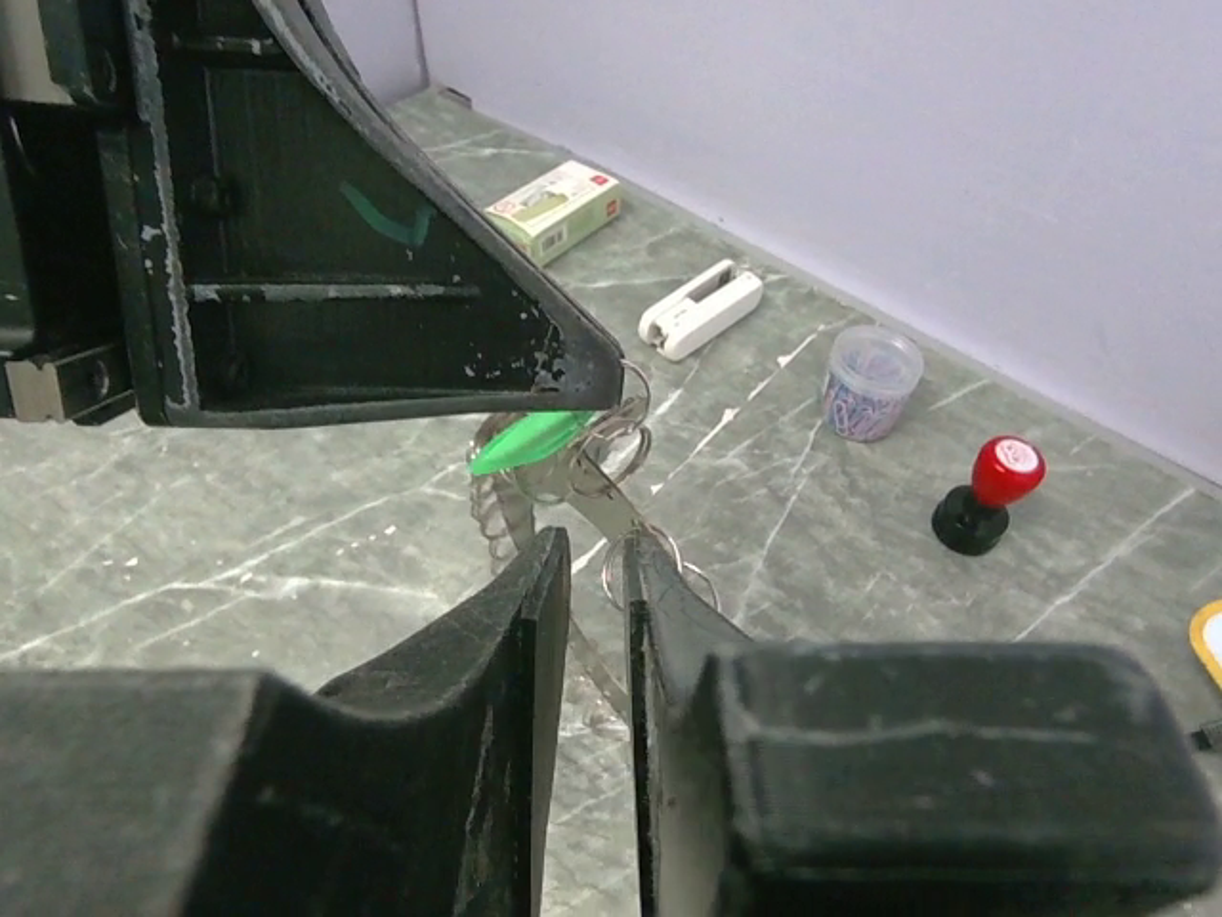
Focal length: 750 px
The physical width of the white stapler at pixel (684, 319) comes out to 43 mm.
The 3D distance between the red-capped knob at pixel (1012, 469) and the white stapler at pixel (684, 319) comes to 239 mm.
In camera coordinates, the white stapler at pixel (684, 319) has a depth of 541 mm.
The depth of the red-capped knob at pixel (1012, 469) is 410 mm.
